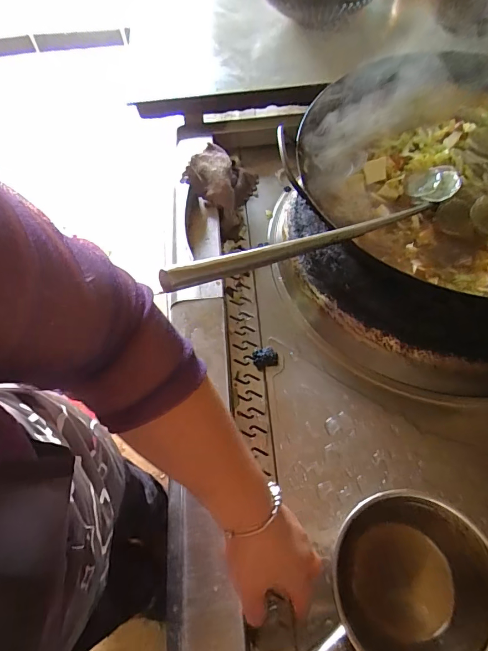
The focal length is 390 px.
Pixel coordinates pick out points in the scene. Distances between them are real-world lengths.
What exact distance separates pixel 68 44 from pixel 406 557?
6.950ft

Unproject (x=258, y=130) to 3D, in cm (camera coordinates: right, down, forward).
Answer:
(2.7, -37.7, 75.7)

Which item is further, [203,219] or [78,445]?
[203,219]

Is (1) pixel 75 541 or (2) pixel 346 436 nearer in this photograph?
(1) pixel 75 541

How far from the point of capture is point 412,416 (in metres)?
0.517

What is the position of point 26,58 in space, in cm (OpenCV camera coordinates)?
(-106.6, -130.8, 191.6)

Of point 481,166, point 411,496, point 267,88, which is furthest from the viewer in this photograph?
point 267,88

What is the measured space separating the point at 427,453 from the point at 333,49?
2.993ft

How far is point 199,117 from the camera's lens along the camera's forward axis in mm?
802

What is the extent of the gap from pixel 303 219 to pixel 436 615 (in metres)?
0.502

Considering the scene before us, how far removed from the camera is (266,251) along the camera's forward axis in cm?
37.2

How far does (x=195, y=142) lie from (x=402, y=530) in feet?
2.278

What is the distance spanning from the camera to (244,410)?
53.5 cm

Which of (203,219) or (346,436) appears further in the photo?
(203,219)

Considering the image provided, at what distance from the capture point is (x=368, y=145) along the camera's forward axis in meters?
0.578

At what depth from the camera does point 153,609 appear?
997mm

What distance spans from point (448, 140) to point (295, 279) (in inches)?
11.54

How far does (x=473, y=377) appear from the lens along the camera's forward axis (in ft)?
1.737

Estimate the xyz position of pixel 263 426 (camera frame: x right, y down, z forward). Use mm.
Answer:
(26, 134, 522)

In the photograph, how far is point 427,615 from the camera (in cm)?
39.3

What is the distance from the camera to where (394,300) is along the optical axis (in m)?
0.512

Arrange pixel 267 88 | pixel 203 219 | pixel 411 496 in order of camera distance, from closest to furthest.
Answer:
1. pixel 411 496
2. pixel 203 219
3. pixel 267 88

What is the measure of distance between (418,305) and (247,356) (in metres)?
0.244
